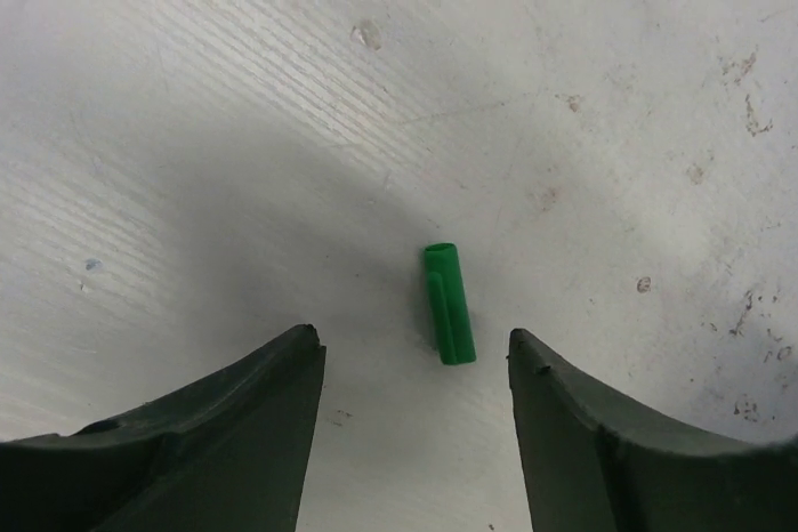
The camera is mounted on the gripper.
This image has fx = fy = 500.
Measure the width of the small green cap from the image. Report lengths in metres.
0.012 m
How long is the small green cap physically?
[a] 0.025 m
[b] 0.015 m
[c] 0.042 m
[d] 0.009 m
c
Can you tell how far the small green cap is from the camera?
[a] 0.248 m
[b] 0.161 m
[c] 0.104 m
b
